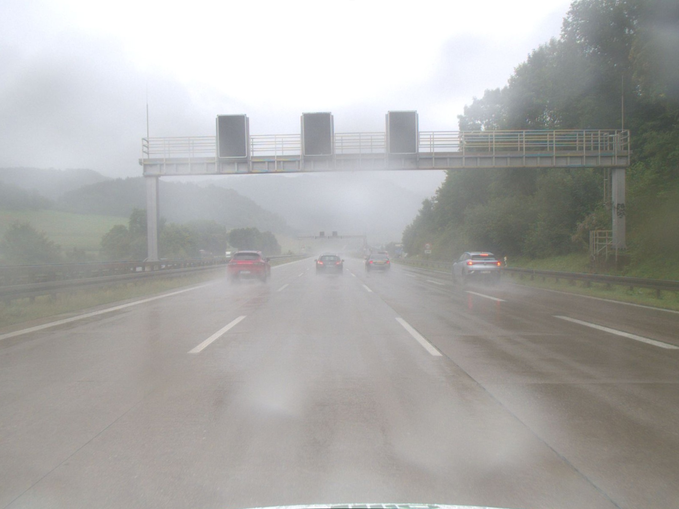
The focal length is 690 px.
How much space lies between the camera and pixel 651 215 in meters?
35.1

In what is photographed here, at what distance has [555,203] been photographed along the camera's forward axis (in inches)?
1860

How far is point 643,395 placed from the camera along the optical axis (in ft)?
25.1

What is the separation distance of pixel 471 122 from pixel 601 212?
12.0 meters

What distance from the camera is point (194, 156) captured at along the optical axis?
3337 centimetres

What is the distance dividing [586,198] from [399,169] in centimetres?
1505

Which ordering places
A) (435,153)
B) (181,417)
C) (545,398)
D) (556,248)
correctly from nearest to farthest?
(181,417) → (545,398) → (435,153) → (556,248)

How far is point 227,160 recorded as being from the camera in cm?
3355

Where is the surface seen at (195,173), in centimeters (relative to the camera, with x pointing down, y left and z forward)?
(-376, 699, 3334)

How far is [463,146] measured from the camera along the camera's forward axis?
3338 centimetres

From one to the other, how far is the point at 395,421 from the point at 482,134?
29.9m

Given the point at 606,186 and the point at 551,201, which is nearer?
the point at 606,186

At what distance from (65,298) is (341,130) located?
17.5 meters

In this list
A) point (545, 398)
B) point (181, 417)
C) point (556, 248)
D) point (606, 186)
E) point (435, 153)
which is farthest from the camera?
point (556, 248)

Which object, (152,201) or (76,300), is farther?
(152,201)

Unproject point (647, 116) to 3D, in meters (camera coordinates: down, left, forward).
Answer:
(-9.43, -22.04, 48.63)

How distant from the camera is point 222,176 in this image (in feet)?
110

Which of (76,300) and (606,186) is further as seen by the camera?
(606,186)

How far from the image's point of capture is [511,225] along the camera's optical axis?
52588 mm

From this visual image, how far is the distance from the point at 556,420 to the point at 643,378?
272 cm

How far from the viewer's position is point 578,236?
39.7 meters

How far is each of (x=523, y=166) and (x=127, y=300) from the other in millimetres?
20337

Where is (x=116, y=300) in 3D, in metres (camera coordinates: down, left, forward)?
(1.38, 7.10, 21.91)
